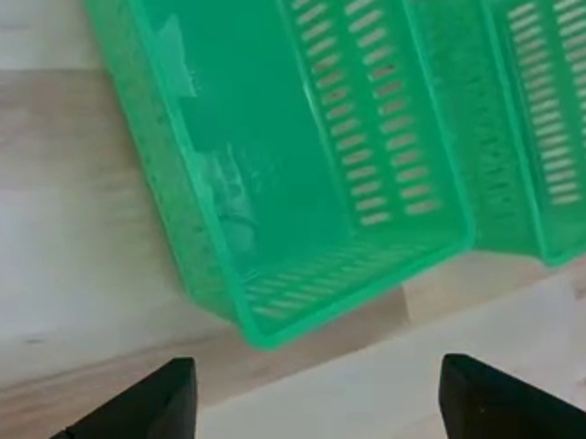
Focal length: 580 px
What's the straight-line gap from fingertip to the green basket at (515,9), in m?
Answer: 0.318 m
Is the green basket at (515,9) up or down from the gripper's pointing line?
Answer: up
